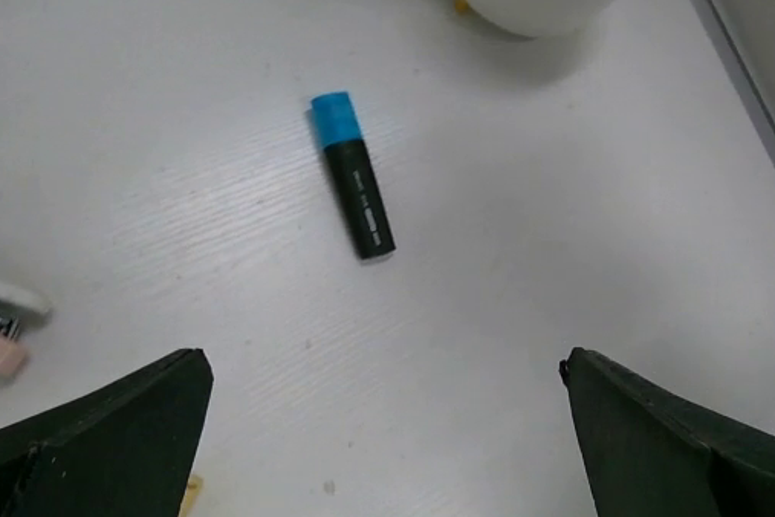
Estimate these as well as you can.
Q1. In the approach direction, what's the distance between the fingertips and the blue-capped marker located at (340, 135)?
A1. Approximately 8.9 in

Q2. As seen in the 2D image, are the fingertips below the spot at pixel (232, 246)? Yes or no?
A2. Yes

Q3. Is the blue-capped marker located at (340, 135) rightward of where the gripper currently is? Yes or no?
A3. No

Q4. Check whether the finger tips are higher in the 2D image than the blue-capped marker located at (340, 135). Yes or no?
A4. No

